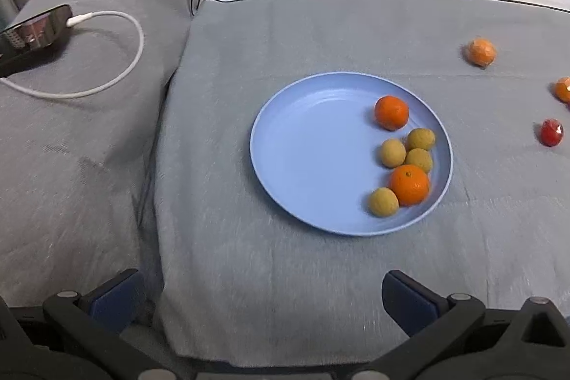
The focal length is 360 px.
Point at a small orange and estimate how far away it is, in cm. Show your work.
Pixel: (410, 184)
Edges: (399, 166), (421, 202)
Size in the image = √((421 − 399)² + (202 − 166)²) = 42 px
Actual size ≈ 3.7 cm
Depth = focal length × actual size / size in the image = 360 × 3.7 / 42 = 31.7 cm
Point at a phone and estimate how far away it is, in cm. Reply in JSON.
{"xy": [30, 42], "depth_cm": 24.5}
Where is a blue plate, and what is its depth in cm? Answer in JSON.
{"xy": [315, 140], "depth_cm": 36.5}
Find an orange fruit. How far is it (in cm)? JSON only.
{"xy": [481, 51], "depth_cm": 39.9}
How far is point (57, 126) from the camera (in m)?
0.232
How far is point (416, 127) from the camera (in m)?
0.357
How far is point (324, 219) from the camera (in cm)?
31.9
